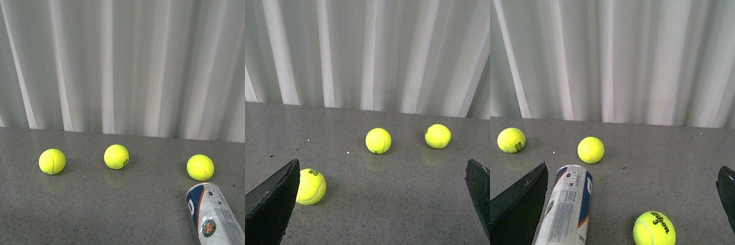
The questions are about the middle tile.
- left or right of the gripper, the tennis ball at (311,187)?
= left
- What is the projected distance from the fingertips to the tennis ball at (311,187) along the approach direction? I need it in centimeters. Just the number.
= 18.5
